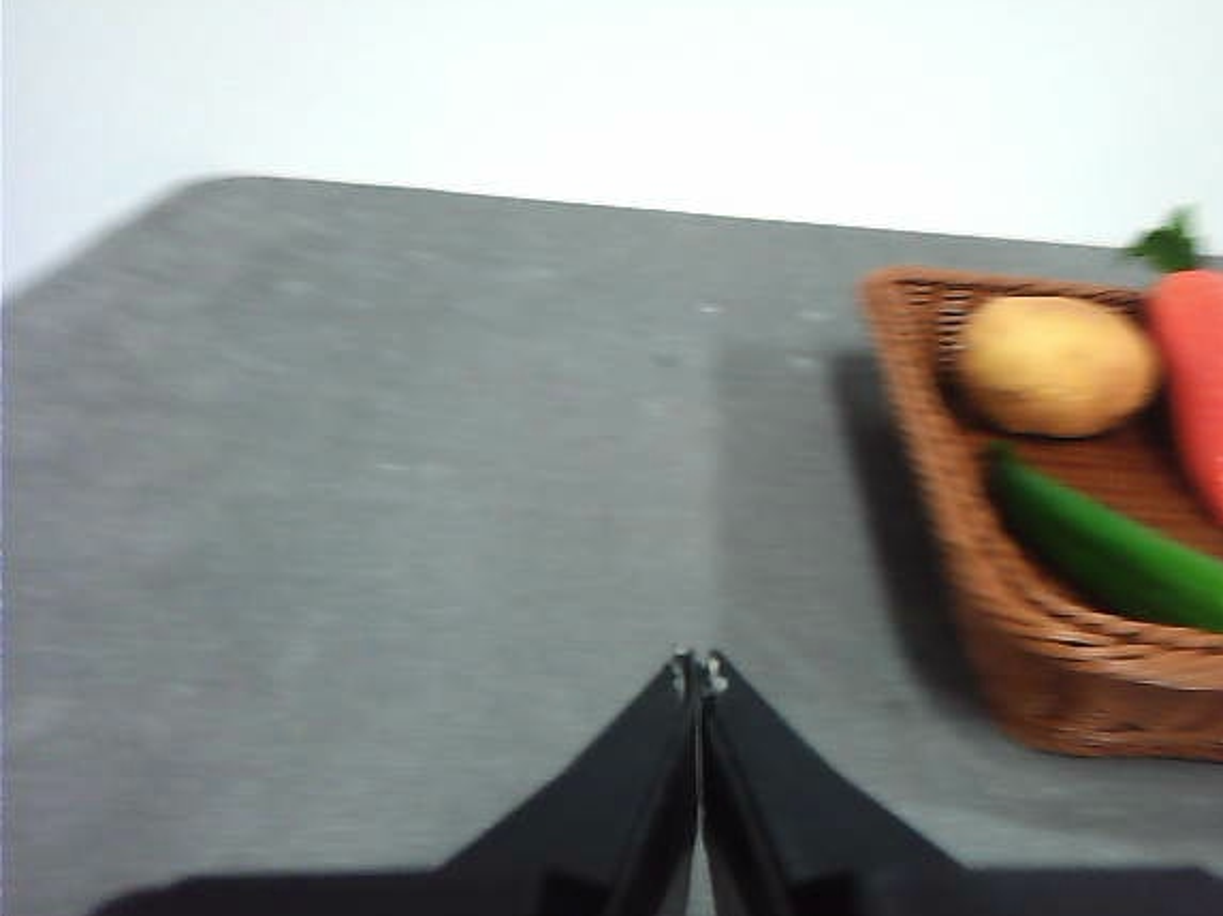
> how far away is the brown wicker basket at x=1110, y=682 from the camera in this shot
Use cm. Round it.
Approx. 24 centimeters.
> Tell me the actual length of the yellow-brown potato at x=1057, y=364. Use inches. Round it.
Approx. 4 inches.
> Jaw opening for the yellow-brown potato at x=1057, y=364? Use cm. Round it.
Approx. 6 centimeters.
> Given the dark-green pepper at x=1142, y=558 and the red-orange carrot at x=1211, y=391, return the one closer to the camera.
The dark-green pepper.
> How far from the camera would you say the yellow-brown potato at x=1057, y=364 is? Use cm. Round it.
Approx. 41 centimeters.
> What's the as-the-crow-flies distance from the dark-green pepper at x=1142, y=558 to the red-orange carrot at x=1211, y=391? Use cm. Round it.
Approx. 14 centimeters.
